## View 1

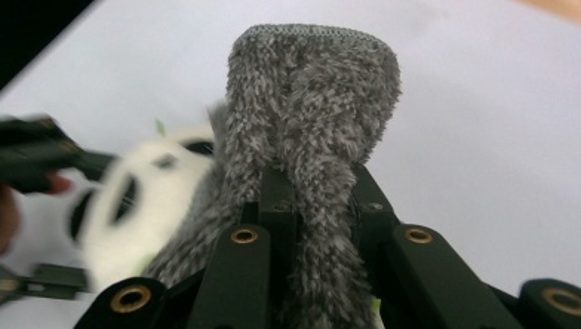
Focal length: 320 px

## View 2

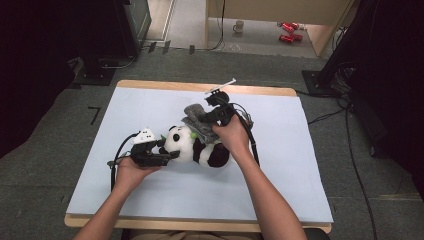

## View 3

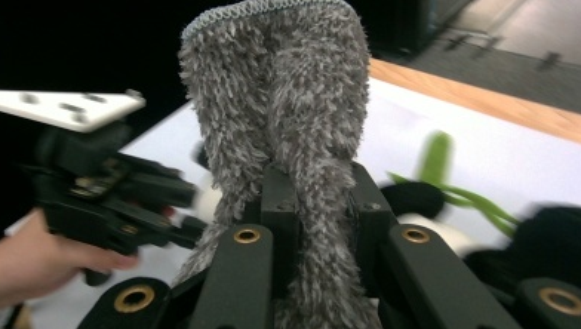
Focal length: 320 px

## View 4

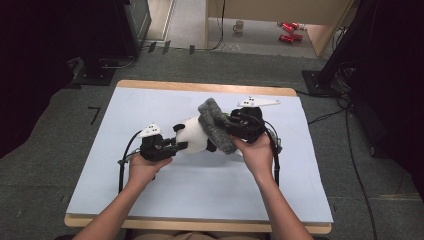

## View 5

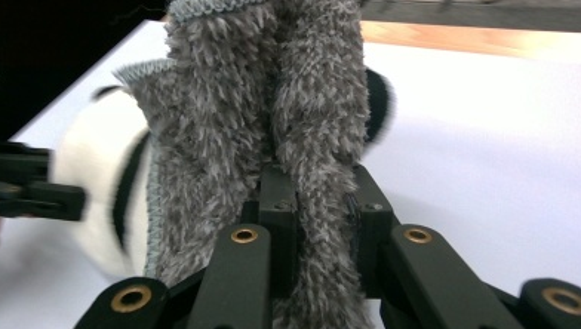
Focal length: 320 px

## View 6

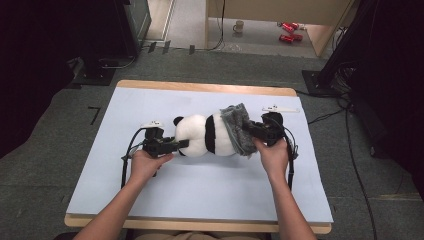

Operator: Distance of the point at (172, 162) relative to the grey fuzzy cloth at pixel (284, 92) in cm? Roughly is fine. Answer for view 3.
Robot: 38 cm
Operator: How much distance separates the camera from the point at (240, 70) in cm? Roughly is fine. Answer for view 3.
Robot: 10 cm
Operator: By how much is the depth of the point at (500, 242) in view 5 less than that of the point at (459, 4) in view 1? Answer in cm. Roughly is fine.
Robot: 6 cm
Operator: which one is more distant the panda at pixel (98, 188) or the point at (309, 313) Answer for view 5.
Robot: The panda at pixel (98, 188)
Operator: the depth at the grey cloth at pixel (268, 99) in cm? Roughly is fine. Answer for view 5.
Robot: 11 cm
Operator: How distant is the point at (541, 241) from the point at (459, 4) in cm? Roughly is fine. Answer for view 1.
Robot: 19 cm
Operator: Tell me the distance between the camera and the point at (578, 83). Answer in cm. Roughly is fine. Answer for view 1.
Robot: 22 cm
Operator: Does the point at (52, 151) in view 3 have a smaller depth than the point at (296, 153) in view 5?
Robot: No
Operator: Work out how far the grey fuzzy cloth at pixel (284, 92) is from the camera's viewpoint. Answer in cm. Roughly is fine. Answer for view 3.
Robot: 9 cm
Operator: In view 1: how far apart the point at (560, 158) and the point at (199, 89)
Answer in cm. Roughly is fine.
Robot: 28 cm
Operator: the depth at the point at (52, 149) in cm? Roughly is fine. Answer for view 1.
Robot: 19 cm
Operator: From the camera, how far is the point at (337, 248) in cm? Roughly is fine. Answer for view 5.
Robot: 8 cm
